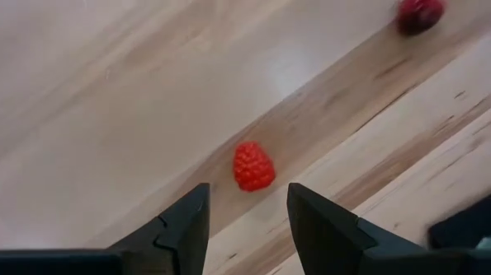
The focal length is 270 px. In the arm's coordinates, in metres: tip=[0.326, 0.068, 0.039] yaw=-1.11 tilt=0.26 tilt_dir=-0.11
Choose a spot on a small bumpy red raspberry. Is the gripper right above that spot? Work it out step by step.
Small bumpy red raspberry: pixel (254, 172)
Going straight down, the gripper lands at: (238, 176)
Gap right in the image ~ 0.009 m
Gap up in the image ~ 0.002 m
Image right, in the arm's axes = (cos(yaw), sin(yaw)) = (cos(-1.11), sin(-1.11)) = (0.445, -0.896)
Image up, in the arm's axes = (-sin(yaw), cos(yaw)) = (0.896, 0.445)
Move = gap right * image right + gap up * image up = 0.009 * (0.445, -0.896) + 0.002 * (0.896, 0.445) = (0.006, -0.007) m
Goal = tip + move = (0.326, 0.068) + (0.006, -0.007) = (0.332, 0.061) m
Length of the move = sqrt(0.006**2 + (-0.007)**2) = 0.009 m
Lined up (within 0.02 m)? 0.009 < 0.02, so yes
